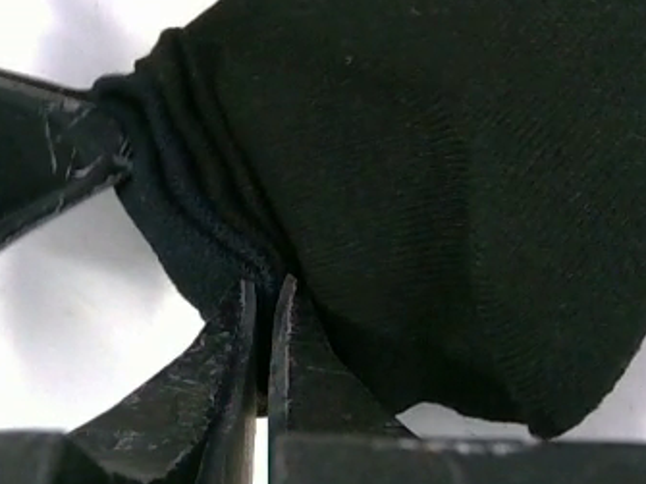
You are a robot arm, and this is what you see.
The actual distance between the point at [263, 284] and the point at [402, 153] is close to 0.04 m.
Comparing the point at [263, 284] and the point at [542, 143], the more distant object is the point at [263, 284].
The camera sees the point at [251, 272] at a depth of 0.15 m.
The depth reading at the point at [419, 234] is 0.13 m.
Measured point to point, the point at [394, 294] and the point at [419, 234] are 0.01 m apart.
